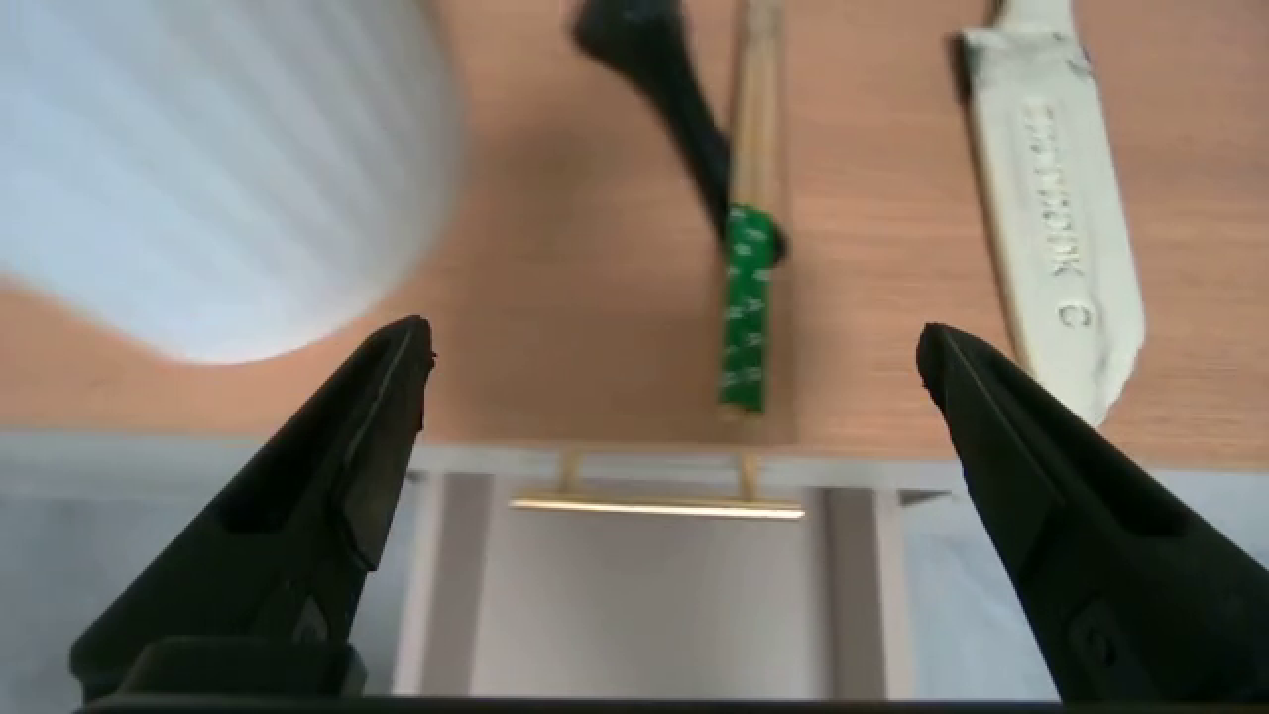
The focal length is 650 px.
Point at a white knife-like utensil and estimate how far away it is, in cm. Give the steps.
Location: (1049, 199)
Edge pixels: (987, 227), (1121, 199)
Size in pixels = √((1121 − 987)² + (227 − 199)²) = 137 px
Physical size ≈ 4.6 cm
Distance from the camera = focal length × physical size ÷ size in pixels = 650 × 4.6 ÷ 137 = 21.8 cm
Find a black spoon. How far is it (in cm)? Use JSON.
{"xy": [665, 100], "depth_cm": 23.5}
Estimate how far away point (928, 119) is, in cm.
23.5
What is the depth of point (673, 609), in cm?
58.1
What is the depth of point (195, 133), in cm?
14.7
